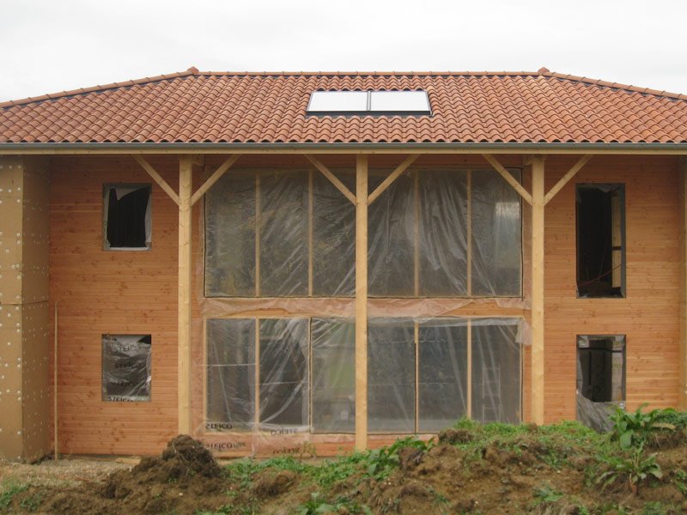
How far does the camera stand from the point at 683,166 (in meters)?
11.5

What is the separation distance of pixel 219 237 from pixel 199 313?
4.46 ft

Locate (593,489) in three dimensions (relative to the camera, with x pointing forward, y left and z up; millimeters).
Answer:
(6395, -2355, -2185)

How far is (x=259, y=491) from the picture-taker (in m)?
7.30

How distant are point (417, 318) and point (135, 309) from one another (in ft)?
16.0

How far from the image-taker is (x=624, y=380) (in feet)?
37.9

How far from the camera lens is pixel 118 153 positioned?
10.6 m

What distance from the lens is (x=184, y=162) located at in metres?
10.8

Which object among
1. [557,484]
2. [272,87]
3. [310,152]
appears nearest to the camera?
[557,484]

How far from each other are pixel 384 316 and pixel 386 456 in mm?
4549

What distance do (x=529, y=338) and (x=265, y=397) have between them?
15.1 feet

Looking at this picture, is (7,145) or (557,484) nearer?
(557,484)

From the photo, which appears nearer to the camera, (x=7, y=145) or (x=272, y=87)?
(x=7, y=145)

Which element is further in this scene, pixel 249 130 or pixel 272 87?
pixel 272 87

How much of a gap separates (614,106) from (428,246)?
4.22 meters

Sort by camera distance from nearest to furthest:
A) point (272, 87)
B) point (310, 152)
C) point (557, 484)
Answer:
point (557, 484), point (310, 152), point (272, 87)

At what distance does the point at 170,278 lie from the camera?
12.0m

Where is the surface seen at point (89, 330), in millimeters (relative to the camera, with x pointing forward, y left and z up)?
(12008, 4372, -1251)

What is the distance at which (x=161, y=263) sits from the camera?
12.0 m

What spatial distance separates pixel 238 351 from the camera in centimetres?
1186

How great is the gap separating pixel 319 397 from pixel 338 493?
16.4ft

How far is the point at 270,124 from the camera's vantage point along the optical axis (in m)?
11.2

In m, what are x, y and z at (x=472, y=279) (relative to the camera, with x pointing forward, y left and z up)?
(11.84, -2.24, -0.38)
